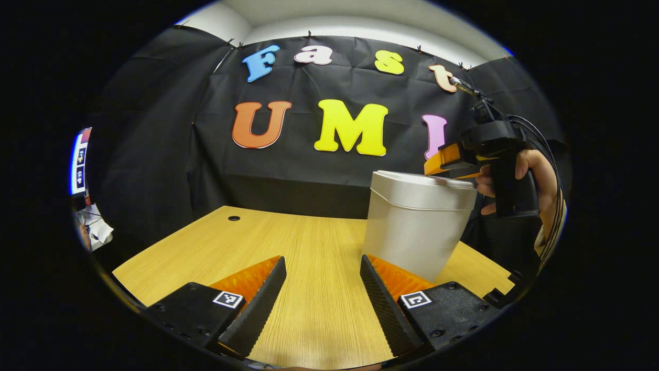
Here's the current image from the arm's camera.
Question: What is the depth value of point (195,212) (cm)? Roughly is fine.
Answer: approx. 72 centimeters

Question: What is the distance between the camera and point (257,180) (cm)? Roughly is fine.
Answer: approx. 76 centimeters

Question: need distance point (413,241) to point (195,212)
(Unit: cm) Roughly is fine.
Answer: approx. 102 centimeters

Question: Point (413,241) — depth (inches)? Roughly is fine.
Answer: approx. 10 inches

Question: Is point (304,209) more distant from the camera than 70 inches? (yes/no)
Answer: no

